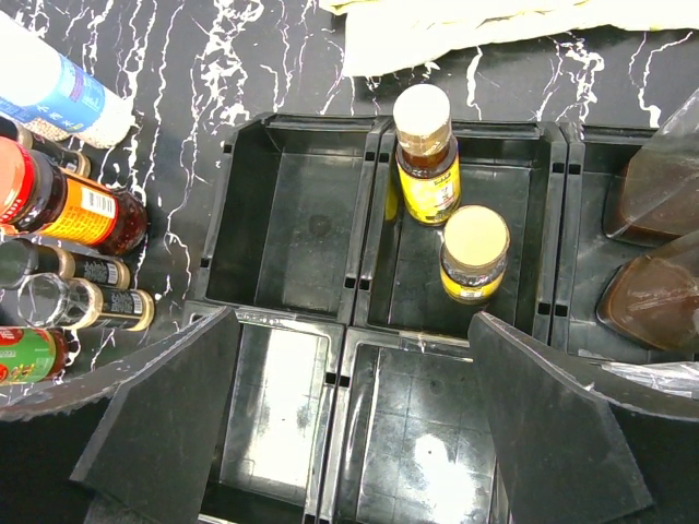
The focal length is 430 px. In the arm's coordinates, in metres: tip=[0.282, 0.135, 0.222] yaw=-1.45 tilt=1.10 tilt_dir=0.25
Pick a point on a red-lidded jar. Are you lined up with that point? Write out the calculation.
Red-lidded jar: pixel (47, 201)
Spot straight below the gripper: (400, 338)
Error right in the image: about -0.254 m
Error up in the image: about 0.102 m
Image right, in the arm's axes = (cos(yaw), sin(yaw)) = (cos(-1.45), sin(-1.45)) = (0.121, -0.993)
Image up, in the arm's axes = (-sin(yaw), cos(yaw)) = (0.993, 0.121)
Move = error right * image right + error up * image up = -0.254 * (0.121, -0.993) + 0.102 * (0.993, 0.121) = (0.071, 0.265) m
Goal = tip + move = (0.282, 0.135) + (0.071, 0.265) = (0.353, 0.400) m
Length of the move = sqrt(0.071^2 + 0.265^2) = 0.274 m
Lined up (within 0.02 m)? 0.274 >= 0.02, so no
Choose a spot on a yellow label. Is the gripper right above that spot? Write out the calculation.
Yellow label: pixel (430, 197)
Spot straight below the gripper: (400, 338)
Error right in the image: about 0.022 m
Error up in the image: about 0.093 m
Image right, in the arm's axes = (cos(yaw), sin(yaw)) = (cos(-1.45), sin(-1.45)) = (0.121, -0.993)
Image up, in the arm's axes = (-sin(yaw), cos(yaw)) = (0.993, 0.121)
Move = error right * image right + error up * image up = 0.022 * (0.121, -0.993) + 0.093 * (0.993, 0.121) = (0.095, -0.011) m
Goal = tip + move = (0.282, 0.135) + (0.095, -0.011) = (0.377, 0.124) m
Length of the move = sqrt(0.095^2 + (-0.011)^2) = 0.096 m
Lined up (within 0.02 m)? 0.096 >= 0.02, so no
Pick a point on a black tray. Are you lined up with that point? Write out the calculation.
Black tray: pixel (601, 152)
Spot straight below the gripper: (400, 338)
Error right in the image: about 0.143 m
Error up in the image: about 0.132 m
Image right, in the arm's axes = (cos(yaw), sin(yaw)) = (cos(-1.45), sin(-1.45)) = (0.121, -0.993)
Image up, in the arm's axes = (-sin(yaw), cos(yaw)) = (0.993, 0.121)
Move = error right * image right + error up * image up = 0.143 * (0.121, -0.993) + 0.132 * (0.993, 0.121) = (0.148, -0.126) m
Goal = tip + move = (0.282, 0.135) + (0.148, -0.126) = (0.430, 0.009) m
Length of the move = sqrt(0.148^2 + (-0.126)^2) = 0.194 m
Lined up (within 0.02 m)? 0.194 >= 0.02, so no
